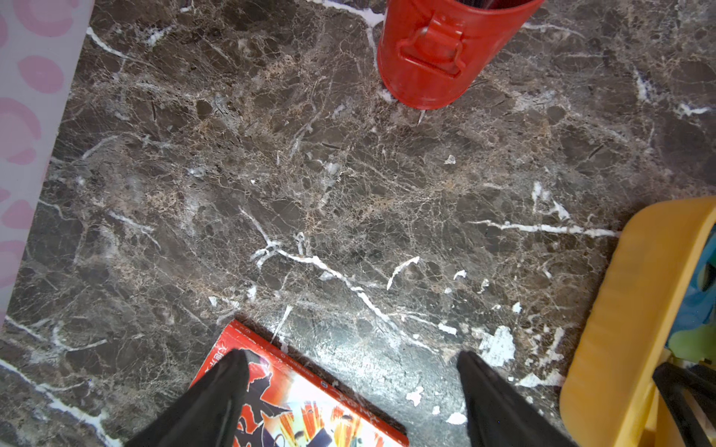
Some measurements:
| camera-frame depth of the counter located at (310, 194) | 238 millimeters. |
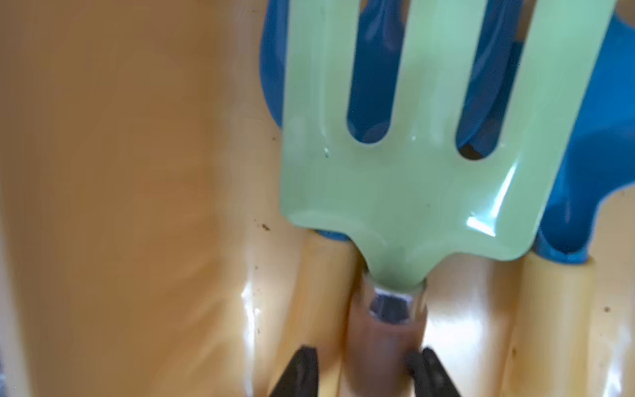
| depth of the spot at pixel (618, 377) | 100 millimeters. |
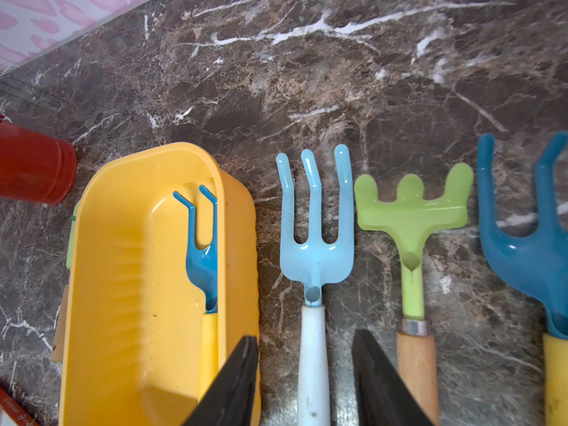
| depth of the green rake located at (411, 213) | 166 millimeters. |
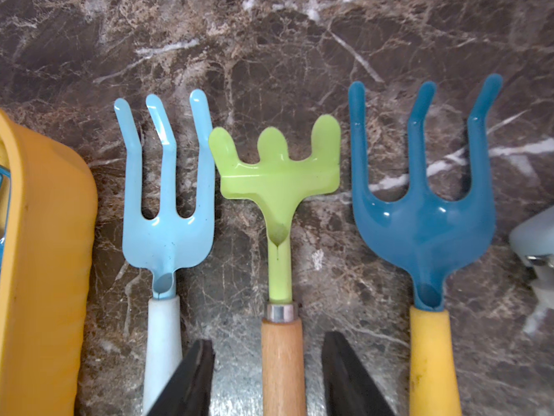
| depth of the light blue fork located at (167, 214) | 171 millimeters. |
